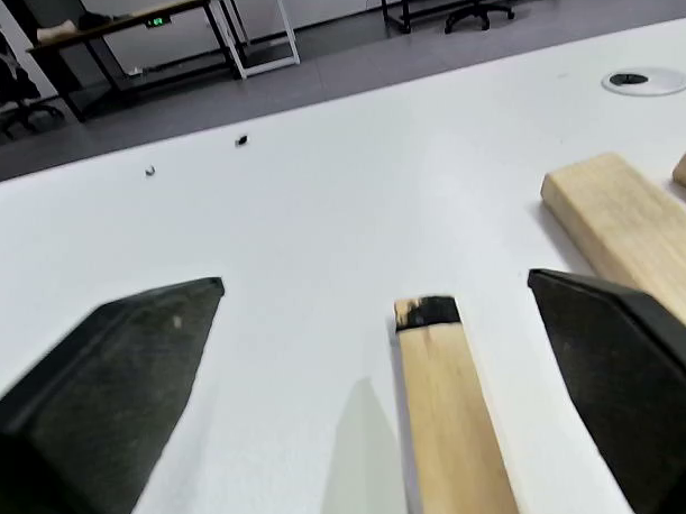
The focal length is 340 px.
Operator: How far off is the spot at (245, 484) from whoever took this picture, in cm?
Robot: about 12.7 cm
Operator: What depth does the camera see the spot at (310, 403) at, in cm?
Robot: about 14.5 cm
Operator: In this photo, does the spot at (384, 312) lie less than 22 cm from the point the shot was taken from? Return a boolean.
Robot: true
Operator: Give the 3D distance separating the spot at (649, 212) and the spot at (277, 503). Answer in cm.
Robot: about 21.1 cm
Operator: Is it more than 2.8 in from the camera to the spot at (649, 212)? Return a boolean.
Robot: true
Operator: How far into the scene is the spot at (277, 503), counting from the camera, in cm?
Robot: about 12.1 cm
